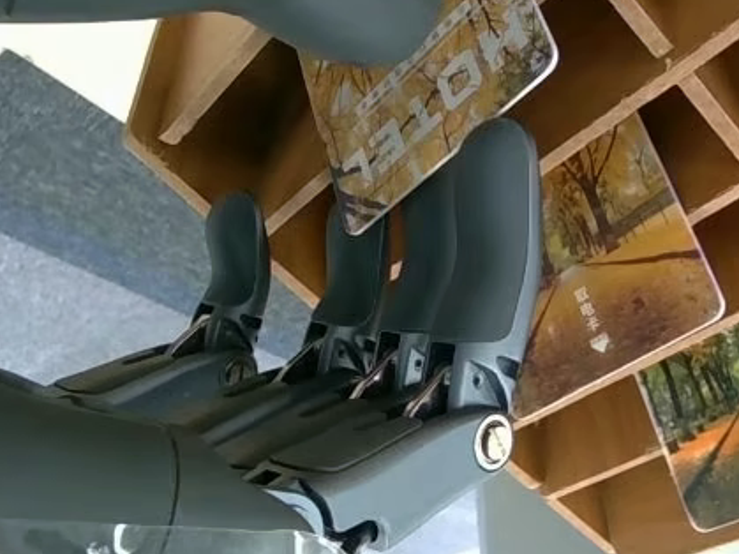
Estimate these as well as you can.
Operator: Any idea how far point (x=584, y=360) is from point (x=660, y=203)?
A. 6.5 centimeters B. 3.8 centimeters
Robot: B
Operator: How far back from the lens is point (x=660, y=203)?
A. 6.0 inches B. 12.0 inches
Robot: A
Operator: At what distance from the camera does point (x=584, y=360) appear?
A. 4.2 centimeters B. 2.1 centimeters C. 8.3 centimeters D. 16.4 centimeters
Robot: D
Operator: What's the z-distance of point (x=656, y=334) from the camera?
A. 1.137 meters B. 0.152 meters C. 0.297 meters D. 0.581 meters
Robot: B
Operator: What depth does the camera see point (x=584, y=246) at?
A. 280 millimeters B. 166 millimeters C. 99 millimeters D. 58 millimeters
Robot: B
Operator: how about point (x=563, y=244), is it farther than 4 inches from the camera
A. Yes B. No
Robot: A
